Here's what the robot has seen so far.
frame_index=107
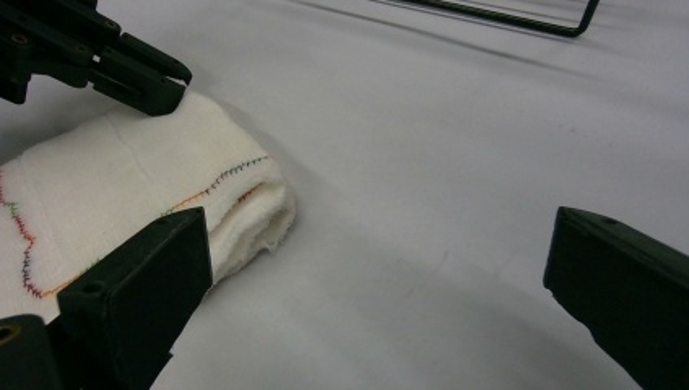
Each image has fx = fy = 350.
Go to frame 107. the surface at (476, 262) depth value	12.7 cm
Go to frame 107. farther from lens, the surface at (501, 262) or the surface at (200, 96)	the surface at (200, 96)
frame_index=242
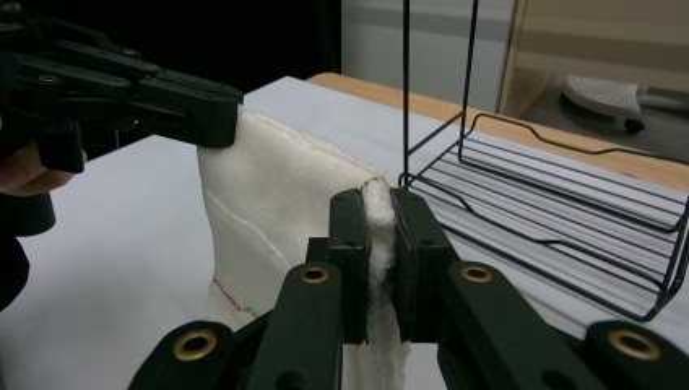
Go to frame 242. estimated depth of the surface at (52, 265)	33.6 cm
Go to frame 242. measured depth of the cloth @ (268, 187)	15.7 cm
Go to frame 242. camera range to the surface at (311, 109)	55.8 cm
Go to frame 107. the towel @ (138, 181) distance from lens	16.1 cm
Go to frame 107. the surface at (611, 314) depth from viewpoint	7.2 cm
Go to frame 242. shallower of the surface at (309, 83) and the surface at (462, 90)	the surface at (309, 83)
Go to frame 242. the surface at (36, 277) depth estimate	32.7 cm
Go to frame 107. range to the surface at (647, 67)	16.1 cm
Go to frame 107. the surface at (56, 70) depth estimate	16.4 cm
